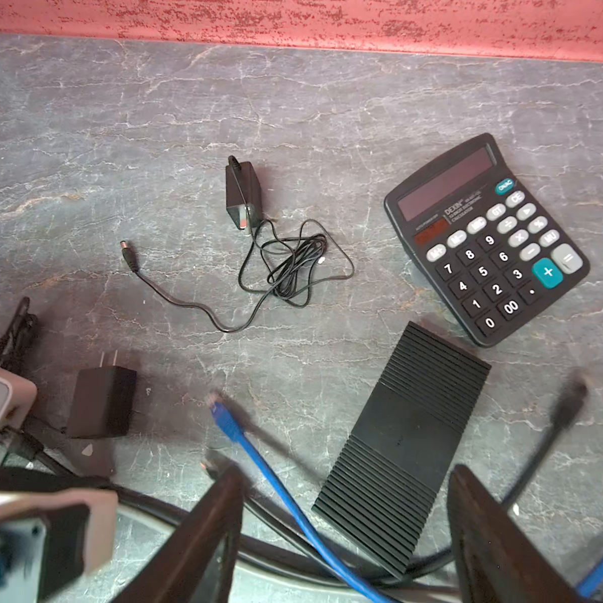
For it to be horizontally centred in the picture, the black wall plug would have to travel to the right.
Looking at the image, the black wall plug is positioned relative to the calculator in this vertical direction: down.
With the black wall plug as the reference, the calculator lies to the right in the picture.
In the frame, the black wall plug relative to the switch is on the left.
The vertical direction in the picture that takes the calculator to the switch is down.
